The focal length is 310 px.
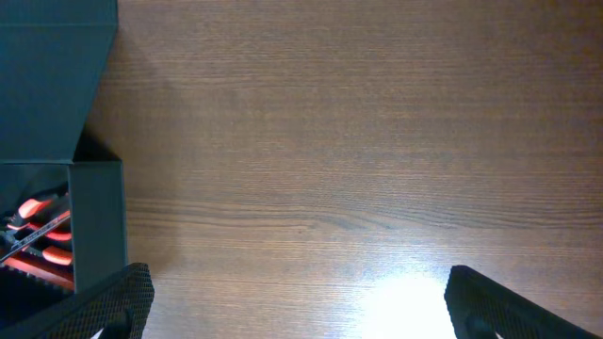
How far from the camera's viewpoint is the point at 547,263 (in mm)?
367

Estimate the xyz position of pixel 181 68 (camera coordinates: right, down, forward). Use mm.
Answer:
(-143, -122, 371)

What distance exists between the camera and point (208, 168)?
0.377 m

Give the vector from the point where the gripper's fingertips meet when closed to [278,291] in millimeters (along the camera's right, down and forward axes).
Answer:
(-25, 120, 289)

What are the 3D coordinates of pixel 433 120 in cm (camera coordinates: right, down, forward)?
(16.1, -5.8, 36.2)

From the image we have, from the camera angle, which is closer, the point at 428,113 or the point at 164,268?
the point at 428,113

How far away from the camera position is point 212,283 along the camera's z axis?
0.387 metres

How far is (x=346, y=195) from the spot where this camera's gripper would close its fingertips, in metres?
0.283

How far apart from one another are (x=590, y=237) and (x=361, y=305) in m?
0.285

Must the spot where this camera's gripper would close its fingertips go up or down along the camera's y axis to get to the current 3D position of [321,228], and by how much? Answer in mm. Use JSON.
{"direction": "down", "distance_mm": 39}

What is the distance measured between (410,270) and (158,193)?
1.072 ft

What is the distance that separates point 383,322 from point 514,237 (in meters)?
0.190

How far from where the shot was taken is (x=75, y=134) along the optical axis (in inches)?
12.16

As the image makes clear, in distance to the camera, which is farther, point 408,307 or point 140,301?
point 408,307

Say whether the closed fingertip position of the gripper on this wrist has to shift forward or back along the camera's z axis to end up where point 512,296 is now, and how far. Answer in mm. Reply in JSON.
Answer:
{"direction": "back", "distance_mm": 23}

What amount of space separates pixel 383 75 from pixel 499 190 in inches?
7.71

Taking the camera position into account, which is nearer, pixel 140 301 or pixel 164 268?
pixel 140 301

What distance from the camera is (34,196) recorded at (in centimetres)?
35.8

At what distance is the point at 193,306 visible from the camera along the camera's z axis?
39.0cm

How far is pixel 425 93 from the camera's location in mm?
361

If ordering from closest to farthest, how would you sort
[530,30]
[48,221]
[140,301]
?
[140,301]
[530,30]
[48,221]

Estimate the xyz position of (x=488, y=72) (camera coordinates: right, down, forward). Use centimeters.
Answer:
(22.3, -11.3, 35.6)

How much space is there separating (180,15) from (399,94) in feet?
0.921

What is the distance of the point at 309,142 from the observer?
370 mm

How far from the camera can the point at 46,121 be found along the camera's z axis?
12.44 inches

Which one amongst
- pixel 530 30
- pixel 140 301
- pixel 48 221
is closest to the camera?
pixel 140 301

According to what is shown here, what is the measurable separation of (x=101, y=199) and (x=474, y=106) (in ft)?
1.462
